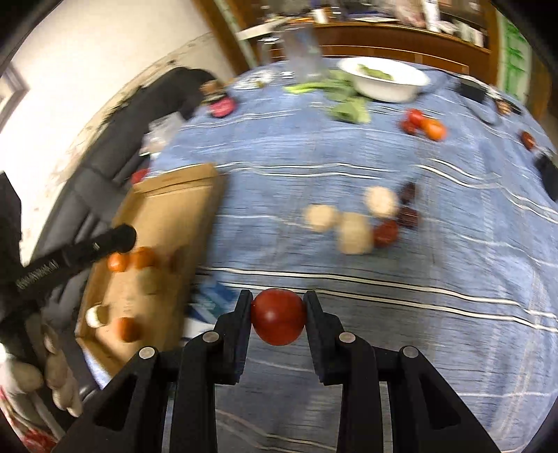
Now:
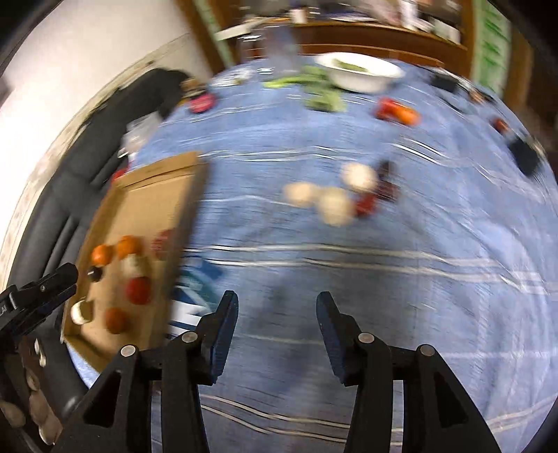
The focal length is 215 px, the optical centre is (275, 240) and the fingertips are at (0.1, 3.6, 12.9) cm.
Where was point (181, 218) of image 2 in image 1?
[196, 232]
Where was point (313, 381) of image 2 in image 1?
[315, 406]
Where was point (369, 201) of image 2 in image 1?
[389, 229]
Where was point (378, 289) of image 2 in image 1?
[390, 325]
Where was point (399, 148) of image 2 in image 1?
[424, 168]
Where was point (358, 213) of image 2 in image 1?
[377, 241]
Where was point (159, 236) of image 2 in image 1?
[174, 250]
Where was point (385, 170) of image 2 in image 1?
[407, 194]
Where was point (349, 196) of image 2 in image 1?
[369, 222]
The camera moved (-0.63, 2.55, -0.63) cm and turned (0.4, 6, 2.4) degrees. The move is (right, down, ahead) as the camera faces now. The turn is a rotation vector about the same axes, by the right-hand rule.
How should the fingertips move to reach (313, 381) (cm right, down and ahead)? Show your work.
Match in image 1: (315, 406)
Lens distortion: too large to triangulate
Estimated depth ≈ 14.5 cm
Right of the camera ≈ 3.1 cm
Down from the camera ≈ 11.4 cm
Offset = (right, down, depth) - fingertips = (3.1, 11.4, 14.5) - (0.1, 3.6, 12.9) = (3.0, 7.8, 1.6) cm
Between the fingers? no
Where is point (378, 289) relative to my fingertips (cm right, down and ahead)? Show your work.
Match in image 1: (390, 325)
Lens distortion: too large to triangulate
Estimated depth ≈ 16.5 cm
Right of the camera ≈ 8.8 cm
Down from the camera ≈ 4.2 cm
Offset = (right, down, depth) - fingertips = (8.8, 4.2, 16.5) - (0.1, 3.6, 12.9) = (8.7, 0.6, 3.6) cm
Between the fingers? no
